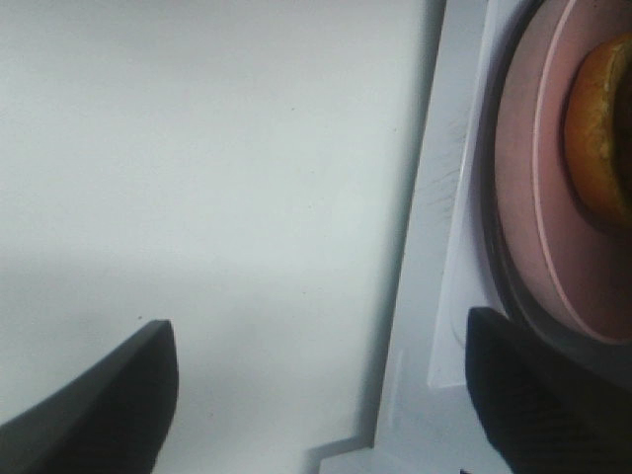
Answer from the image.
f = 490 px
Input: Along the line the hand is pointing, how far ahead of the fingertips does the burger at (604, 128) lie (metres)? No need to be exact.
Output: approximately 0.15 m
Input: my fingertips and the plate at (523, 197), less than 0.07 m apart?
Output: no
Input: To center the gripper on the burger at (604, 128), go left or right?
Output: right
